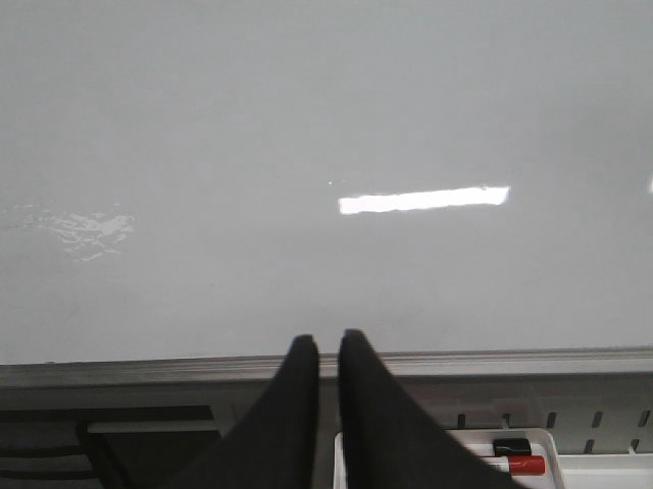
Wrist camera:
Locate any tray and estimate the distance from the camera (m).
(552, 458), 0.444 metres

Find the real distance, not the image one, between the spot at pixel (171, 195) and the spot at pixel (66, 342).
0.147 metres

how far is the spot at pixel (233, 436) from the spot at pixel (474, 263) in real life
0.314 metres

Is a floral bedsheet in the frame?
no

